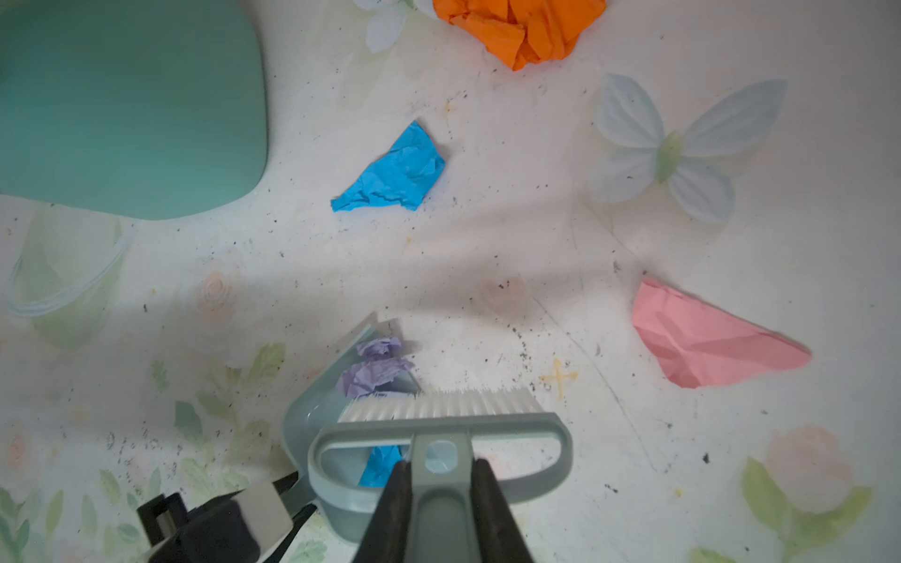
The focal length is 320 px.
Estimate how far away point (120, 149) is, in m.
0.207
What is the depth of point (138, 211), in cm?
28.6
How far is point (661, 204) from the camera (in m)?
0.207
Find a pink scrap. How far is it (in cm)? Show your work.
Position in the image: (711, 341)
Edges: (696, 387), (729, 313)
Size in pixels = √((729 - 696)² + (387 - 313)²) = 81 px
Actual size ≈ 4.7 cm
Depth = focal length · actual size / size in pixels = 320 · 4.7 / 81 = 18.6 cm
